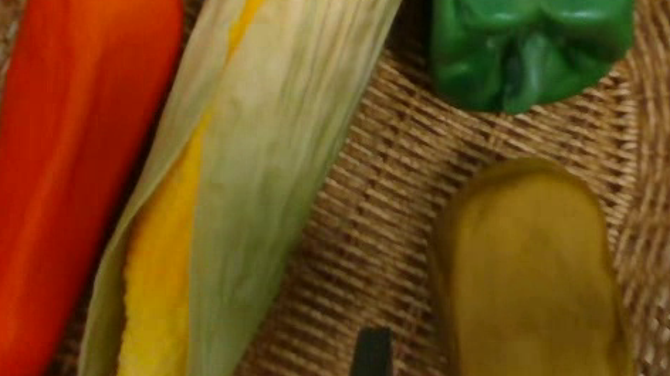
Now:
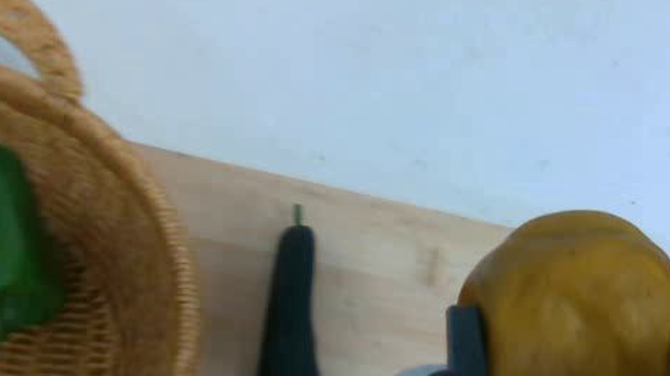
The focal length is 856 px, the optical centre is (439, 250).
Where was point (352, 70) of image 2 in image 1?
out of view
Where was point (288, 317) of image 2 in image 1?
out of view
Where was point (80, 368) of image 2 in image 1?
[590, 176]
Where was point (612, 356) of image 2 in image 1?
out of view
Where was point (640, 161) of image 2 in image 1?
out of view
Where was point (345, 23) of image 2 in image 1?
out of view
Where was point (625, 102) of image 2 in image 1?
out of view
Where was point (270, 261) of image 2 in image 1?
out of view
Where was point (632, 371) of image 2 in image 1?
out of view
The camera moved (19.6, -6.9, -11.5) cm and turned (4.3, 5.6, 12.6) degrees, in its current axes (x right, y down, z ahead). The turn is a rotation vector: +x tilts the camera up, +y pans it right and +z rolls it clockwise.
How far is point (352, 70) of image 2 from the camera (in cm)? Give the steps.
Match in image 1: out of view, so can't triangulate
Depth ≈ 52.4 cm
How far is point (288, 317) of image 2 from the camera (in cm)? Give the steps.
Match in image 1: out of view, so can't triangulate
Depth ≈ 42.9 cm
